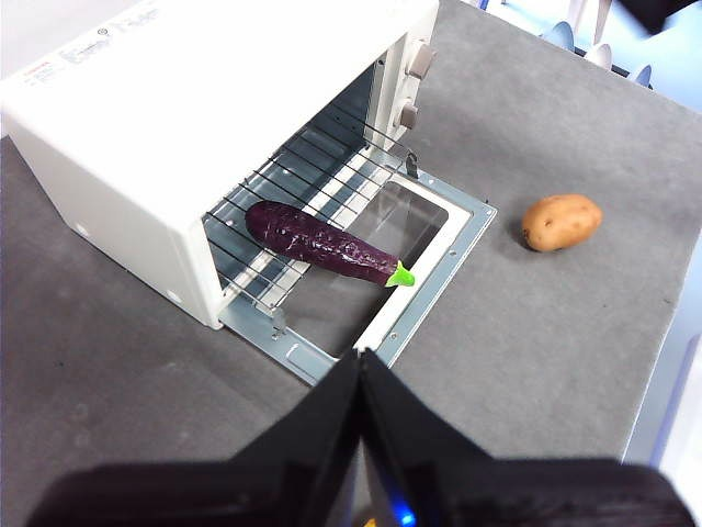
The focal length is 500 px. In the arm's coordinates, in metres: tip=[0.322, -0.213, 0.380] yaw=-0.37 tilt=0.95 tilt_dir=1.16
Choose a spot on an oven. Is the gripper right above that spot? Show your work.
Oven: at (210, 132)
Spot straight below the gripper: below the picture
Offset right in the picture: about -0.105 m
Offset up in the picture: about 0.247 m
Picture right, in the arm's axes = (cos(yaw), sin(yaw)) = (cos(-0.37), sin(-0.37)) = (0.932, -0.362)
Picture up, in the arm's axes = (-sin(yaw), cos(yaw)) = (0.362, 0.932)
Move = offset right * picture right + offset up * picture up = -0.105 * (0.932, -0.362) + 0.247 * (0.362, 0.932) = (-0.008, 0.268) m
New position = tip + move = (0.322, -0.213) + (-0.008, 0.268) = (0.314, 0.055) m
Length of the move = sqrt((-0.008)^2 + 0.268^2) = 0.268 m
Lined up (within 0.02 m)? 0.268 >= 0.02, so no
